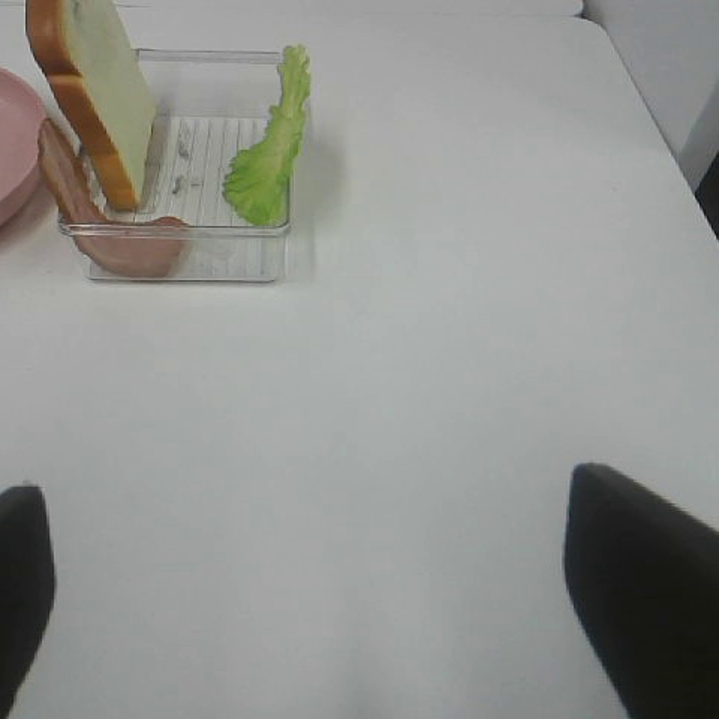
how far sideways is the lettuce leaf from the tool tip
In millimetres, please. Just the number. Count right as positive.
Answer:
-19
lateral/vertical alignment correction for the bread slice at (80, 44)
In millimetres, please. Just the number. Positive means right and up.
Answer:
(-115, 73)
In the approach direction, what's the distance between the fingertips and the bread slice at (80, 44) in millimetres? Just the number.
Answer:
356
